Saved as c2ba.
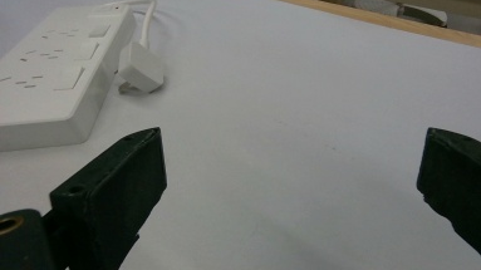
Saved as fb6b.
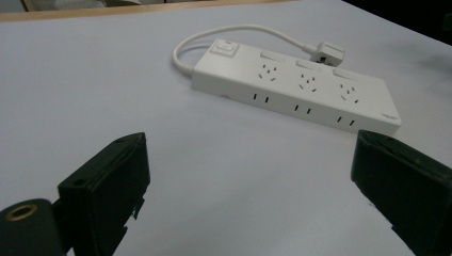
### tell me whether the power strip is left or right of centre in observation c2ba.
Left

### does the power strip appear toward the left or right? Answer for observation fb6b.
Right

